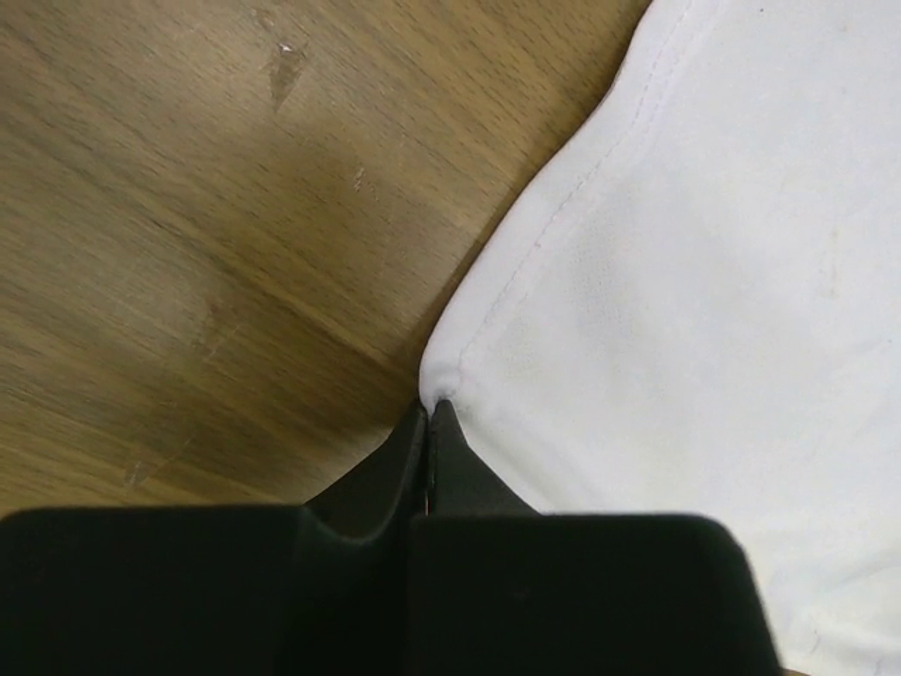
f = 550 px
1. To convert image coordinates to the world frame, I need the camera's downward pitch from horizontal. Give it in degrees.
67°
